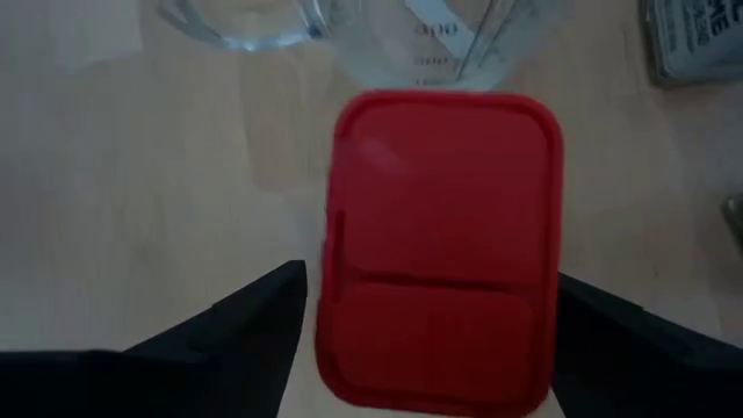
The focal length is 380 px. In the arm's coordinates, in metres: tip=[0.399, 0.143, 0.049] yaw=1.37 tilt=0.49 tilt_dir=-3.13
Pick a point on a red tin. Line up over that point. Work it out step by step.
Red tin: pixel (441, 251)
Where the gripper would land: (411, 275)
Offset right in the picture ~ 0.007 m
Offset up in the picture ~ 0.006 m
Picture right, in the arm's axes = (cos(yaw), sin(yaw)) = (cos(1.37), sin(1.37)) = (0.199, 0.980)
Picture up, in the arm's axes = (-sin(yaw), cos(yaw)) = (-0.980, 0.199)
Move = offset right * picture right + offset up * picture up = 0.007 * (0.199, 0.980) + 0.006 * (-0.980, 0.199) = (-0.004, 0.008) m
Target = tip + move = (0.399, 0.143) + (-0.004, 0.008) = (0.395, 0.151) m
Length of the move = sqrt((-0.004)**2 + 0.008**2) = 0.009 m
Already lined up (within 0.02 m)? 0.009 < 0.02, so yes
